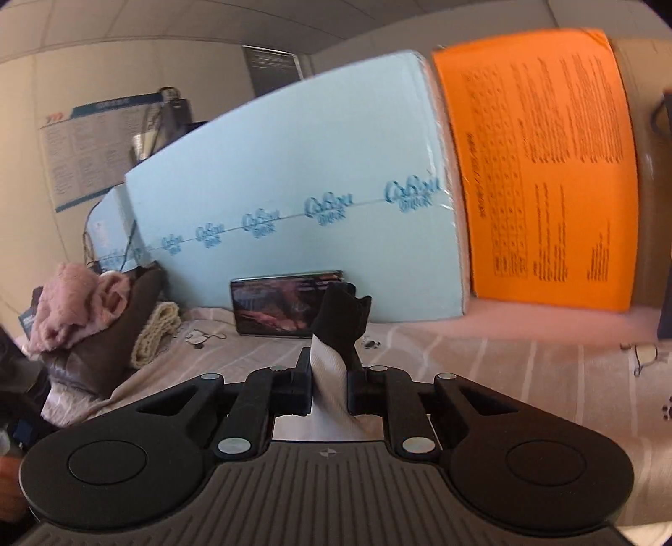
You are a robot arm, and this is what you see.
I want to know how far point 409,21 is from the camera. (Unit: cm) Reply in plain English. The range from the camera to point 409,21 is 274.0 cm.
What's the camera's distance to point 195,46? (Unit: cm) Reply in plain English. From where the picture was taken, point 195,46 is about 228.9 cm away.
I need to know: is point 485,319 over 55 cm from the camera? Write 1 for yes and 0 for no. 0
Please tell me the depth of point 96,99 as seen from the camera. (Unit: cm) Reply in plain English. The estimated depth of point 96,99 from the camera is 165.7 cm.
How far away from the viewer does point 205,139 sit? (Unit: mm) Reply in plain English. In this image, the depth of point 205,139 is roughly 335 mm.
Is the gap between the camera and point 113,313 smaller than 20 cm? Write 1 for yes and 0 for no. 0
